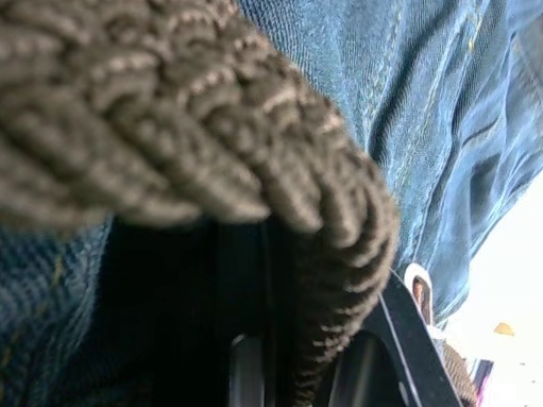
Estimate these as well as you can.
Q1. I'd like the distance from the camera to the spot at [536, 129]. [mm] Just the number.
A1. 242

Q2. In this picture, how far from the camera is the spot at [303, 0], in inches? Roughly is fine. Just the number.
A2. 3

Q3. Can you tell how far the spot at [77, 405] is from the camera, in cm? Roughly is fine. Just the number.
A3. 7

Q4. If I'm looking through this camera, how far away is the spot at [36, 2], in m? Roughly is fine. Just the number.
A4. 0.04

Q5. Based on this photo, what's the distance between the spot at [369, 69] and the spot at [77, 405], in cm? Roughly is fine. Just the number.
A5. 10

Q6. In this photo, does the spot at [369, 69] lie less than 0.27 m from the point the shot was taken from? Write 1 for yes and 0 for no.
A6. 1

